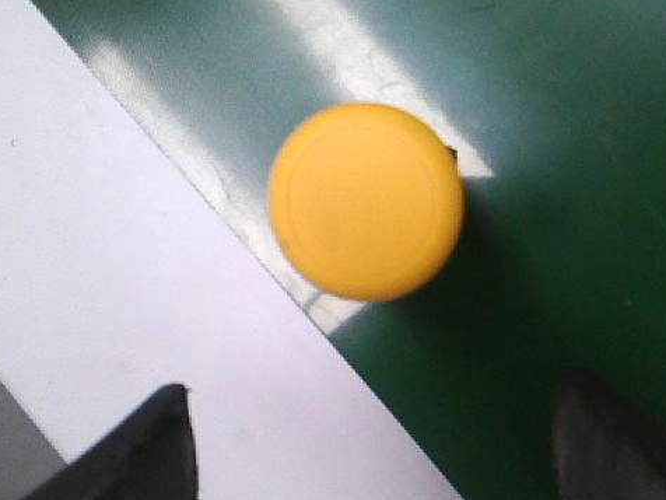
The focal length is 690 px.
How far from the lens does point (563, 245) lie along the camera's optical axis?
0.197 meters

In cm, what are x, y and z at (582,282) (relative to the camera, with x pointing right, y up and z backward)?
(7.2, -0.9, -19.7)

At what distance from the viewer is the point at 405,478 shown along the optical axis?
0.923ft

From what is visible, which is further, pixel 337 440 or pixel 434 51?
pixel 337 440

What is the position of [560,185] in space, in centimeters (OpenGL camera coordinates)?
(6.6, 1.9, -19.6)

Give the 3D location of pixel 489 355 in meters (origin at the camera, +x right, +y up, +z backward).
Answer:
(0.046, -0.031, -0.203)

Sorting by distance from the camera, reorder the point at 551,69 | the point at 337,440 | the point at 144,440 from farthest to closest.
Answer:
the point at 337,440, the point at 551,69, the point at 144,440

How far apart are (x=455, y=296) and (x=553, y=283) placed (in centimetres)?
2.9

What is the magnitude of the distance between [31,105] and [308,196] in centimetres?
22.8

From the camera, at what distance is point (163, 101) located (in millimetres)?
218

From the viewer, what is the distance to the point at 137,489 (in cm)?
9.1

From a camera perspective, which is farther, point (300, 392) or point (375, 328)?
point (300, 392)

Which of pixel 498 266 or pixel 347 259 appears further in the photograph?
pixel 498 266

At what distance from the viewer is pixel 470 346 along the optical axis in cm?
20.4

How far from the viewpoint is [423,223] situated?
114 millimetres

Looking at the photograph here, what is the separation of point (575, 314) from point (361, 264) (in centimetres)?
10.6

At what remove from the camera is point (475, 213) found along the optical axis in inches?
7.95

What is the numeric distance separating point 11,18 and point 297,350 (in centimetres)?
18.6

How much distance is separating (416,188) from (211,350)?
0.198 metres

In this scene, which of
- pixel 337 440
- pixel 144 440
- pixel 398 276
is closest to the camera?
pixel 144 440

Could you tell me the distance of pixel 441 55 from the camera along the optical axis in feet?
0.662

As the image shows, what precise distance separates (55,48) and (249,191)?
141mm

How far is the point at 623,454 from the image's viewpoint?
0.087m
